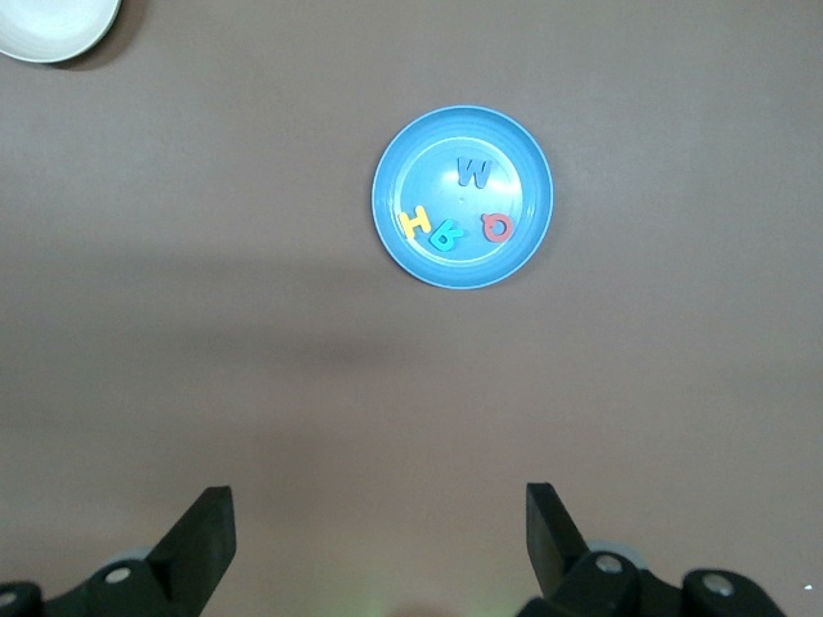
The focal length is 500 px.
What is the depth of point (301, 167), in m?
0.571
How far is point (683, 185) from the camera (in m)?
0.552
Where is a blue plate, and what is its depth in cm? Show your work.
Location: (461, 192)
Endpoints: (462, 106), (462, 288)
Apparent size = 288 − 106 = 182 px
Real size ≈ 19.7 cm
Depth = focal length × real size ÷ apparent size = 500 × 19.7 ÷ 182 = 54.1 cm
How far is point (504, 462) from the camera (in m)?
0.629
